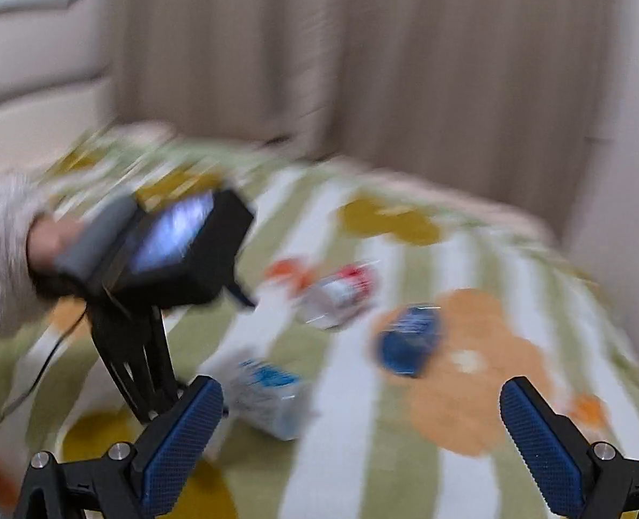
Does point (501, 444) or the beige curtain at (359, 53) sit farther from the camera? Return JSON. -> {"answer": "beige curtain at (359, 53)"}
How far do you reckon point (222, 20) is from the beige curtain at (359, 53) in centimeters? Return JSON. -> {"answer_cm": 48.2}
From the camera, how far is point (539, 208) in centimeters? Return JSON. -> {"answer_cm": 102.6}
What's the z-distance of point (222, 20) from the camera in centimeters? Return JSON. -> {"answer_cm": 86.4}
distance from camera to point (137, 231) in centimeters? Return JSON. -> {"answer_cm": 18.1}
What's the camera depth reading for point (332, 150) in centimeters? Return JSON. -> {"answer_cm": 114.9}
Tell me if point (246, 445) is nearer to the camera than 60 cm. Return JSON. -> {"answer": true}
